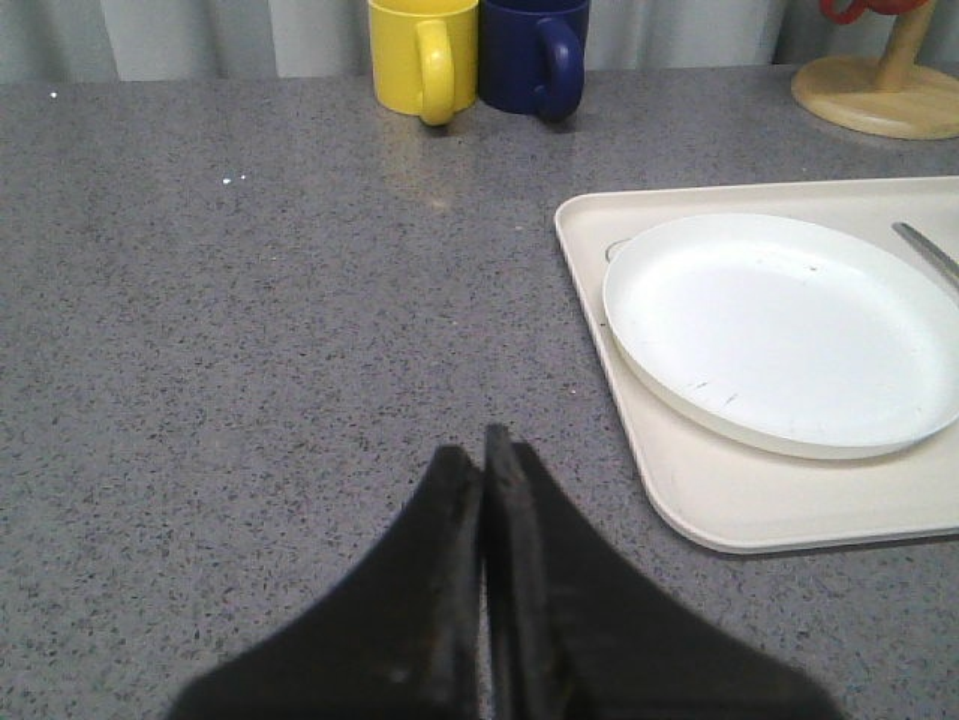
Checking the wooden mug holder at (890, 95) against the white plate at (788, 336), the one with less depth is the white plate.
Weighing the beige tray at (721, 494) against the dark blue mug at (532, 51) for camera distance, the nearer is the beige tray.
